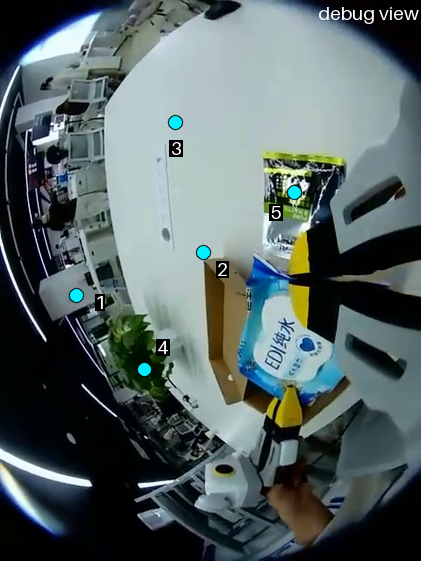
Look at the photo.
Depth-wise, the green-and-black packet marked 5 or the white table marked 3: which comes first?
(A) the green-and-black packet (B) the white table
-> (A)
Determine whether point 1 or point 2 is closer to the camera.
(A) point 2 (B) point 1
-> (A)
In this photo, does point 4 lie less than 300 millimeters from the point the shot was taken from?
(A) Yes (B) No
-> (B)
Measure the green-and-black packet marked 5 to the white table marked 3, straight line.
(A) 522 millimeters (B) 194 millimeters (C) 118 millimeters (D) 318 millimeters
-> (D)
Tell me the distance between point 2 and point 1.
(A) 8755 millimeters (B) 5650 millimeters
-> (B)
